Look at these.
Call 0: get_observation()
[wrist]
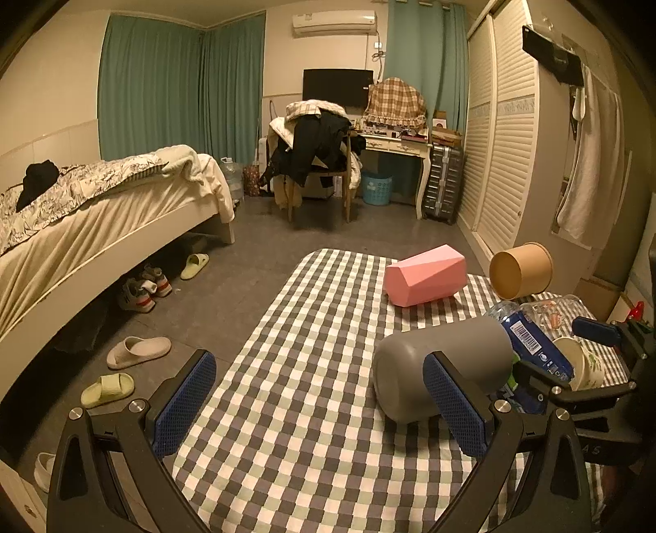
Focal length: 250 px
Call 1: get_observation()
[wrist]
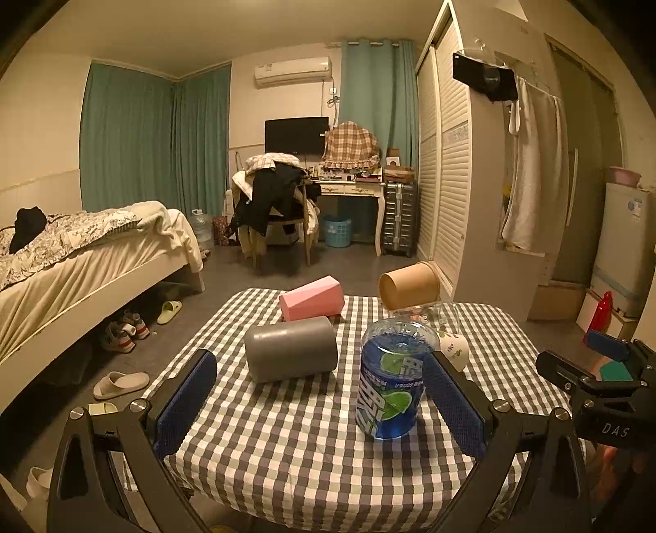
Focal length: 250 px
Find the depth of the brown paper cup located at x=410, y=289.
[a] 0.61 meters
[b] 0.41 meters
b

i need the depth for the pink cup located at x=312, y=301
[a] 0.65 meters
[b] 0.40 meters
b

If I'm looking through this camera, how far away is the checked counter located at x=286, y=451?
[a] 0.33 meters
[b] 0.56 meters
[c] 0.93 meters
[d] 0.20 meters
d

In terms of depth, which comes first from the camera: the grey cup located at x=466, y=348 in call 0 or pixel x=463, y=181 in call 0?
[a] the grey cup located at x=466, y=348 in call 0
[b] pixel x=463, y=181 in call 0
a

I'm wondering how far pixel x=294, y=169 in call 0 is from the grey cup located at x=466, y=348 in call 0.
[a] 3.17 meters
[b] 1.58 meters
b

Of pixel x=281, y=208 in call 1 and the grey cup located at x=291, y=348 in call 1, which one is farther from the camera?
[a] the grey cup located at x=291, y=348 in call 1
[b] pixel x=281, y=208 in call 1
b

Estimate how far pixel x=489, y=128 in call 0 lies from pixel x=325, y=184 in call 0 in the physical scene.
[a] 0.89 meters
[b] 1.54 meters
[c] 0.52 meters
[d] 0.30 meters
b

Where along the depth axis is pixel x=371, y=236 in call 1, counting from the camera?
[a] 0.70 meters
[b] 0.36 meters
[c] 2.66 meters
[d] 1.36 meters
c

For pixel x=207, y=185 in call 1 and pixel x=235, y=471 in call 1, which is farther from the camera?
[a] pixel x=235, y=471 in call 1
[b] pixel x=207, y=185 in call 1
b

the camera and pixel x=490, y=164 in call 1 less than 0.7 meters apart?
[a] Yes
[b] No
b

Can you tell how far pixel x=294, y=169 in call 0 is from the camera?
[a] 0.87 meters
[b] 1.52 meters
b

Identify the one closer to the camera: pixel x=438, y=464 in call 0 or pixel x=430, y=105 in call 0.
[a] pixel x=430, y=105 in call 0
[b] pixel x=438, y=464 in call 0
b

